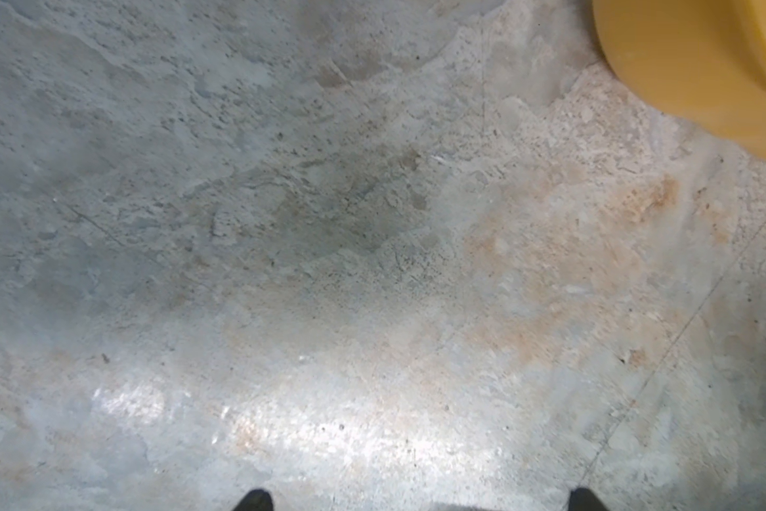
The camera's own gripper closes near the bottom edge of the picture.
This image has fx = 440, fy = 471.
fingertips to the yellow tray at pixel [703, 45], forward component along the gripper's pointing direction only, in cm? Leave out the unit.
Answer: 5.2
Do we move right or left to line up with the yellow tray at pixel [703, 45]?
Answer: right
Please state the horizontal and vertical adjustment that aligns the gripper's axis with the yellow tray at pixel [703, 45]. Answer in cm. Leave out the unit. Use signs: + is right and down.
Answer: (6.8, -8.2)
